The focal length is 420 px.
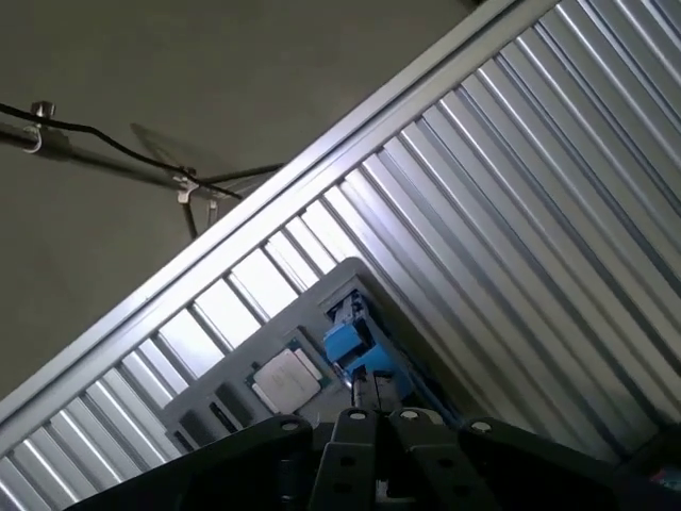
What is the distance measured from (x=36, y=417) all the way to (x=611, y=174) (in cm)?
51.1

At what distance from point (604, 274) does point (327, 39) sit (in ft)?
3.103

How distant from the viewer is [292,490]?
101 millimetres

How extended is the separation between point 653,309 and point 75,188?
1231 millimetres

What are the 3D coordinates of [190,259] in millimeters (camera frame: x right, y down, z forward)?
(-121, -2, 341)

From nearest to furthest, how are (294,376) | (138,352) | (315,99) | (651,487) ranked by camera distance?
(651,487), (294,376), (138,352), (315,99)

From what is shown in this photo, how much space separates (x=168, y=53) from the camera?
3.522 ft

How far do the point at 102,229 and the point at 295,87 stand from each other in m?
0.617

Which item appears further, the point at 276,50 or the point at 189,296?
the point at 276,50

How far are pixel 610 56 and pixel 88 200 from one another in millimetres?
1154

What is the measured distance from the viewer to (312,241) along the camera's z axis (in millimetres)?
340

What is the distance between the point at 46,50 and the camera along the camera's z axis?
1078mm

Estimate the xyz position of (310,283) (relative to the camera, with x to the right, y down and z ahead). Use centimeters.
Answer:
(-2.4, 1.8, 34.0)

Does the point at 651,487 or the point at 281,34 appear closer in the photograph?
the point at 651,487

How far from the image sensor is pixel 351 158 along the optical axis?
1.110 feet

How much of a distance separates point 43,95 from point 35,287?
50.4 cm

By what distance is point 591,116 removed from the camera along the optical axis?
1.097 feet

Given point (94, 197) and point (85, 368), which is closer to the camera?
point (85, 368)

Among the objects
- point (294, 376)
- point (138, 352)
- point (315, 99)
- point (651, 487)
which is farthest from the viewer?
point (315, 99)

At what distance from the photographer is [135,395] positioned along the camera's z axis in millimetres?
345

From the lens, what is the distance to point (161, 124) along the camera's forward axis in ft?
3.529

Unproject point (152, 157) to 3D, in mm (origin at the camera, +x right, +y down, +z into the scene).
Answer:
(-481, -268, 1078)

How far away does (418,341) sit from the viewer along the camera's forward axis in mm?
339
